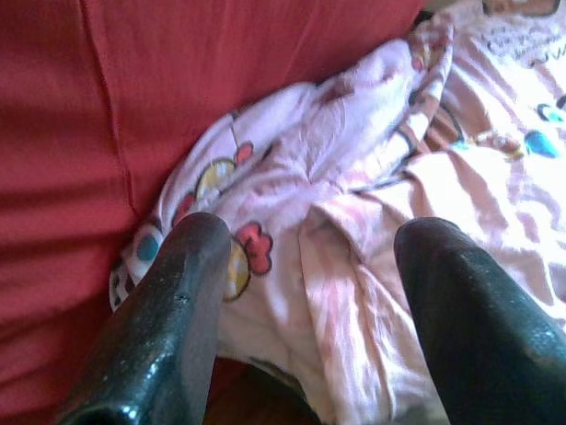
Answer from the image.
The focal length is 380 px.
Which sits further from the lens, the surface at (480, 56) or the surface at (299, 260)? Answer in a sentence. The farther one is the surface at (480, 56).
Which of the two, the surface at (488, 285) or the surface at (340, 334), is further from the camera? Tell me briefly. Probably the surface at (340, 334).
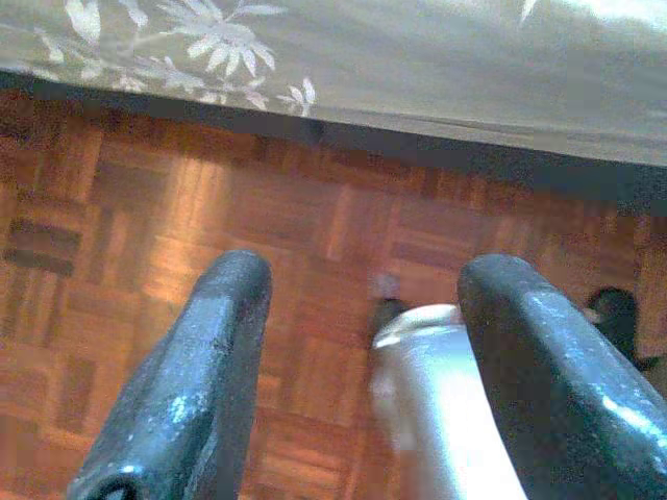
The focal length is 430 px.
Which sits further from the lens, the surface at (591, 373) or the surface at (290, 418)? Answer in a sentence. The farther one is the surface at (290, 418).
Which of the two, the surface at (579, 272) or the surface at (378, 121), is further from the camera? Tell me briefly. Probably the surface at (579, 272).
